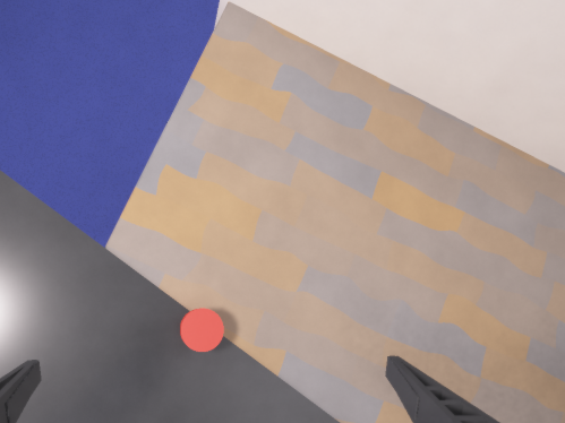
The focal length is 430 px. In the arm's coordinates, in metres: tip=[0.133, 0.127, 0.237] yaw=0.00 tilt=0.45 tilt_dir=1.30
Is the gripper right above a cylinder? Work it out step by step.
Cylinder: pixel (202, 329)
Where the gripper would land: (176, 329)
Gap right in the image ≈ 0.023 m
Gap up in the image ≈ 0.000 m
Image right, in the arm's axes = (cos(yaw), sin(yaw)) = (cos(0.00), sin(0.00)) = (1.000, 0.000)
Image up, in the arm's axes = (-sin(yaw), cos(yaw)) = (0.000, 1.000)
Move = gap right × image right + gap up × image up = 0.023 × (1.000, 0.000) + 0.000 × (0.000, 1.000) = (0.023, 0.000) m
Target = tip + move = (0.133, 0.127) + (0.023, 0.000) = (0.156, 0.127) m
Length of the move = √(0.023² + 0.000²) = 0.023 m
Lined up (within 0.02 m)? 0.023 ≥ 0.02, so no
